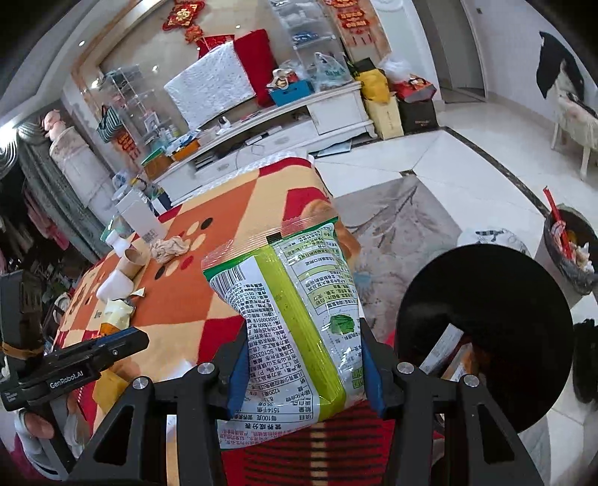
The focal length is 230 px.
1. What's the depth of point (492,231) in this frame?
Approx. 0.53 m.
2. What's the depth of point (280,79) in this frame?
Approx. 1.27 m.
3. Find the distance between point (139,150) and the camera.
Approx. 1.75 m.
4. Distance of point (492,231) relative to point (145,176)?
Approx. 2.72 m.
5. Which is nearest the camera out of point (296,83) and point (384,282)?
Point (384,282).
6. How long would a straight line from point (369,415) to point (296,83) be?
Approx. 1.79 m.
